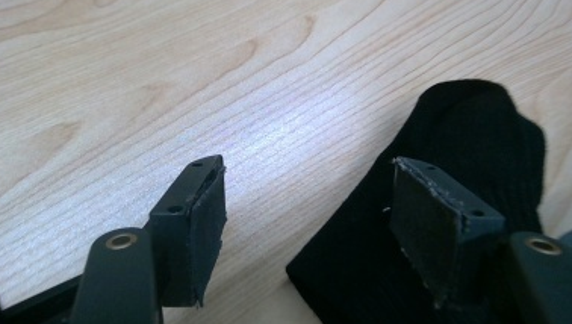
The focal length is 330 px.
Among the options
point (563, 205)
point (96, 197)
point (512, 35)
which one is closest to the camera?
point (96, 197)

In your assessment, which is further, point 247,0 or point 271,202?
point 247,0

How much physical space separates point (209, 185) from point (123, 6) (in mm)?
117

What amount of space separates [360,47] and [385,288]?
114mm

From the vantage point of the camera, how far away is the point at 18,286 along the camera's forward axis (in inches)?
3.92

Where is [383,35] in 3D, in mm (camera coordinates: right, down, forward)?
(49, -64, 168)

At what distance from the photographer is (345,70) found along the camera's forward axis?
15.5 centimetres

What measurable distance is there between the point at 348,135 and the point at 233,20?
78mm

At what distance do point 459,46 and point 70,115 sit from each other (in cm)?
18.6

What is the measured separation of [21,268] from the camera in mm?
102

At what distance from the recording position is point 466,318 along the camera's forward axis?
0.094 m

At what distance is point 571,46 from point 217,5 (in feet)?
0.638

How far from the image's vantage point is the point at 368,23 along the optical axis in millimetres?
170

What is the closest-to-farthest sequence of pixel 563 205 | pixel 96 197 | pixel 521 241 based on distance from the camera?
pixel 521 241 → pixel 96 197 → pixel 563 205

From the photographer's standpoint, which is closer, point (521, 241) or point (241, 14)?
point (521, 241)

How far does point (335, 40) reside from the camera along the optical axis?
0.529ft

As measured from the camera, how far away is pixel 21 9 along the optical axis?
14.0 centimetres

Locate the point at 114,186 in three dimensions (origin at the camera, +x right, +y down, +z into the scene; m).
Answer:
(-0.062, 0.009, 0.117)

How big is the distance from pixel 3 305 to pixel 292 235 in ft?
0.305

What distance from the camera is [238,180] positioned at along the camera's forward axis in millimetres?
125

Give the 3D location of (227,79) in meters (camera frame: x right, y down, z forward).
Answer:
(-0.025, -0.036, 0.142)

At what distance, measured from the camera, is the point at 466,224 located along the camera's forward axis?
6.7 centimetres

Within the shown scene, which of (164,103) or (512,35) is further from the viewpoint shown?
(512,35)
